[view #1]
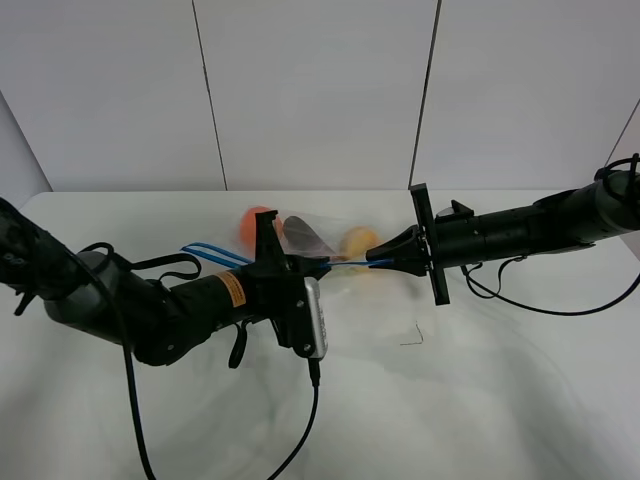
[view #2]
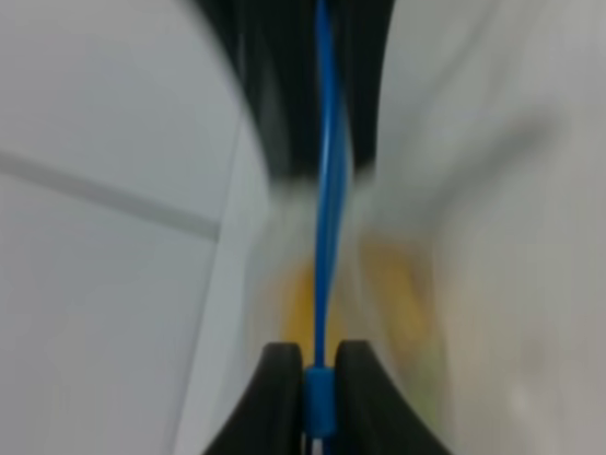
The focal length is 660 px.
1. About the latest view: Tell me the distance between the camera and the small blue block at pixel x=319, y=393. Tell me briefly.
About 10.8 cm.
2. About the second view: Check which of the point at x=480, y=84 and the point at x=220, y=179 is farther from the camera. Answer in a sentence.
That would be the point at x=220, y=179.
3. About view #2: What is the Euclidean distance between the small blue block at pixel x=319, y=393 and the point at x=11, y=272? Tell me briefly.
Somewhere around 34.0 cm.
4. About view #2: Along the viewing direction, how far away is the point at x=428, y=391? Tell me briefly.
Depth: 26.8 cm.
